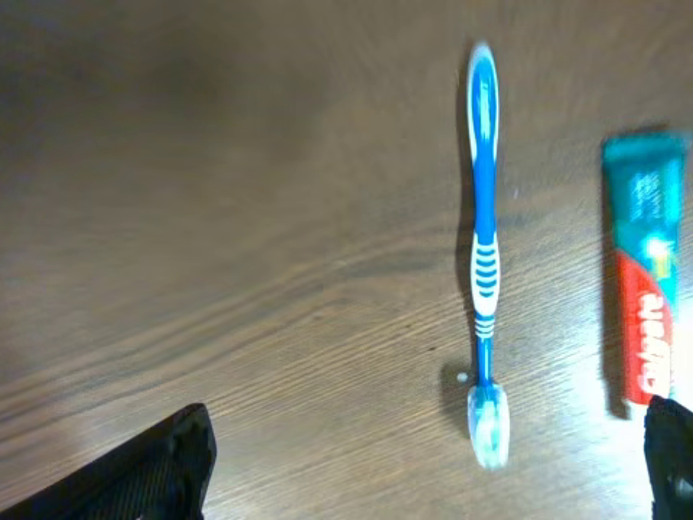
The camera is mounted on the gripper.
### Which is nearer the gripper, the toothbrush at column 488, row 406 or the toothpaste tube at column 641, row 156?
The toothbrush

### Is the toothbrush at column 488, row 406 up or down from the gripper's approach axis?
Down

